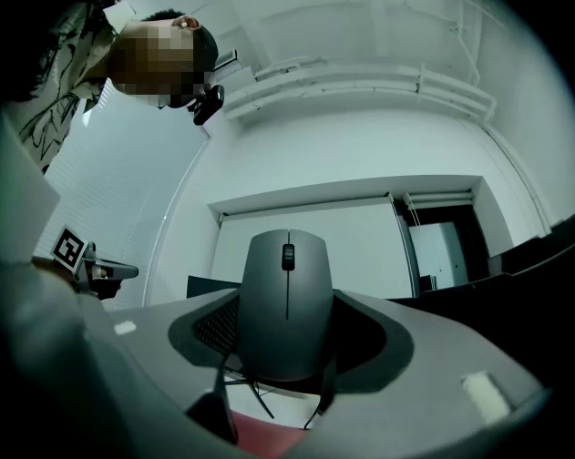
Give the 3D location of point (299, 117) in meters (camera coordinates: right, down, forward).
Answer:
(0.127, -1.218, 1.234)

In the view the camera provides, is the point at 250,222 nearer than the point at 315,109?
Yes

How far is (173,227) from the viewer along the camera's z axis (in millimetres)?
718

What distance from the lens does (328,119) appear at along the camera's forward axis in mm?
1068

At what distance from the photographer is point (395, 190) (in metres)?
0.734

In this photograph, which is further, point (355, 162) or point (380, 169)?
point (355, 162)

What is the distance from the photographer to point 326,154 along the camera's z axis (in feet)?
2.809

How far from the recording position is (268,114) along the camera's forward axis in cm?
145.9

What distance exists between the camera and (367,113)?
3.221 ft

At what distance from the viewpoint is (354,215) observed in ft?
2.566

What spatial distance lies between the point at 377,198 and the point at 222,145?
56.28 inches

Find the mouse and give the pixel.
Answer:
(286, 302)

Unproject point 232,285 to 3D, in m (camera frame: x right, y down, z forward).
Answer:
(-0.200, 0.206, 0.466)

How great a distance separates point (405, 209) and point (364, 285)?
2.009 feet

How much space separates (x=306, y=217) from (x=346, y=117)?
1.089m

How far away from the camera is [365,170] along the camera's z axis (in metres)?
0.711

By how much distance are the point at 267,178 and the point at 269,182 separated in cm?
5.2

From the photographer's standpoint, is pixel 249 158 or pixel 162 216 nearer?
pixel 162 216
